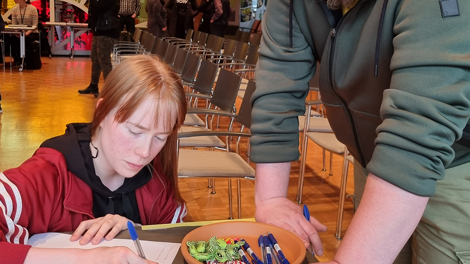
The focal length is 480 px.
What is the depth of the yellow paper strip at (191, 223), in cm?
118.4
